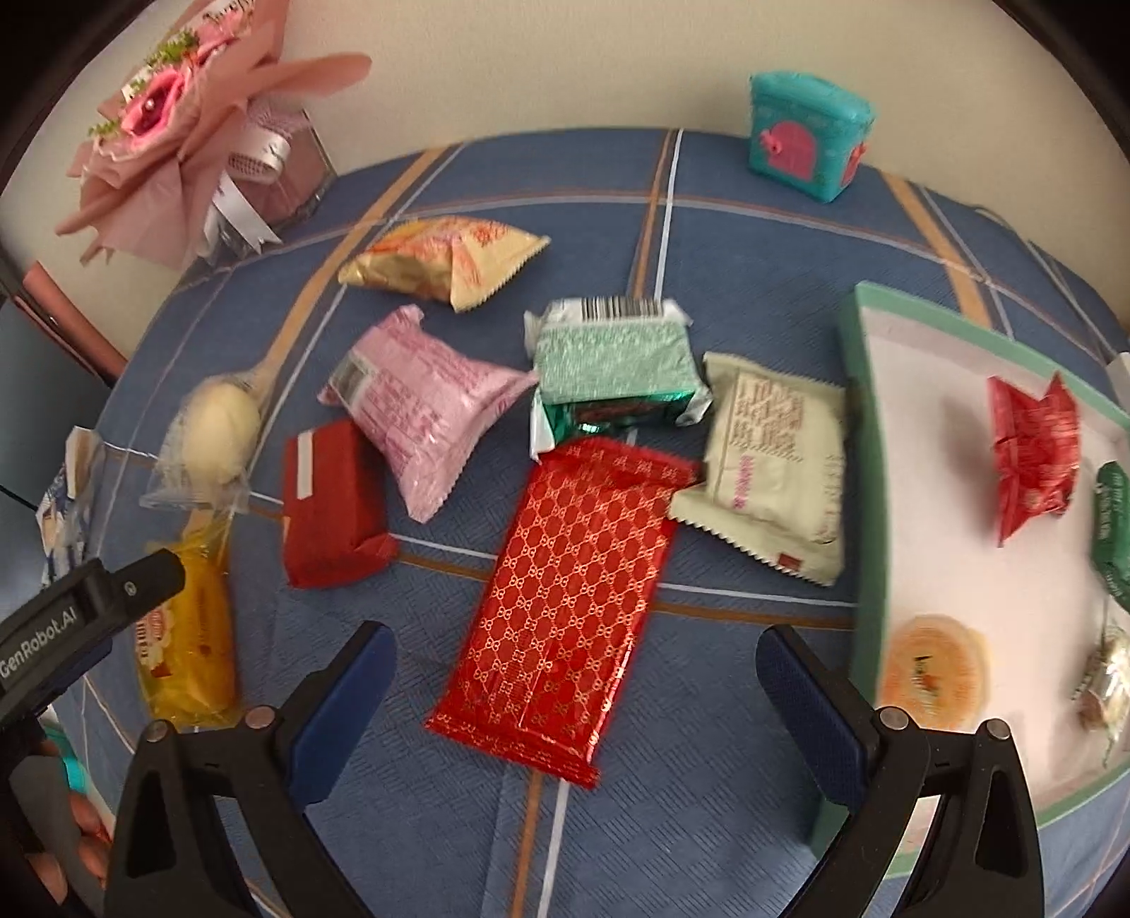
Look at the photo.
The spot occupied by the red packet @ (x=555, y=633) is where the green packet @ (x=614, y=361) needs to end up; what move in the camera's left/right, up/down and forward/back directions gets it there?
Left 2.0 cm, down 9.2 cm and back 1.6 cm
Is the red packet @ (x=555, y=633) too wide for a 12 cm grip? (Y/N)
N
